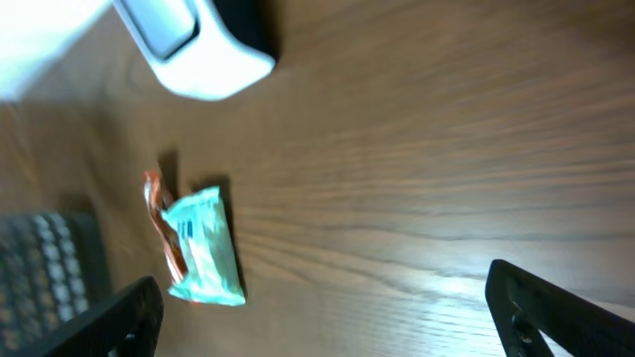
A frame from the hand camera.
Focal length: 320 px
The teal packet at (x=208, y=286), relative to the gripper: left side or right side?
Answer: Left, I think.
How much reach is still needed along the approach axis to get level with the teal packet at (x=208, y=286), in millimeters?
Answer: It's 176 mm.
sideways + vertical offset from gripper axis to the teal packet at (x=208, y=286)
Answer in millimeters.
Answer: You'd move 108 mm to the left and 163 mm down.
